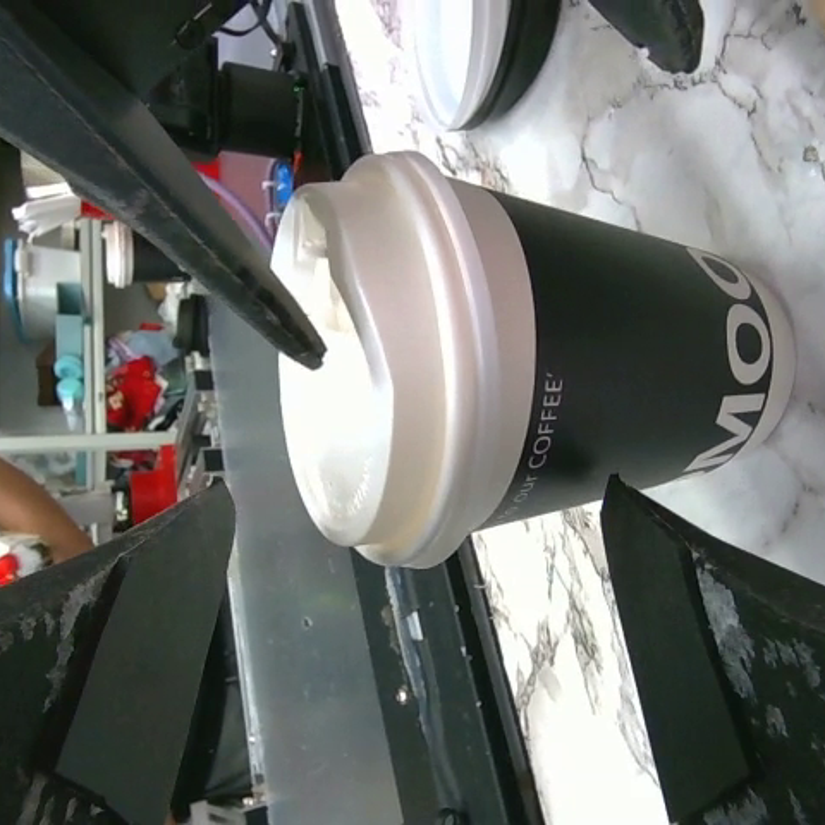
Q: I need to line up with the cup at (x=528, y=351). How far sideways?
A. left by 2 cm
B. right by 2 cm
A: B.
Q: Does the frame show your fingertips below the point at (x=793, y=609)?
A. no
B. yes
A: A.
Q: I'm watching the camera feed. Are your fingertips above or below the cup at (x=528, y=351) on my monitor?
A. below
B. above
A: A.
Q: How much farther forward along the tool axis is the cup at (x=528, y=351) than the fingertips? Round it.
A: 1 cm.
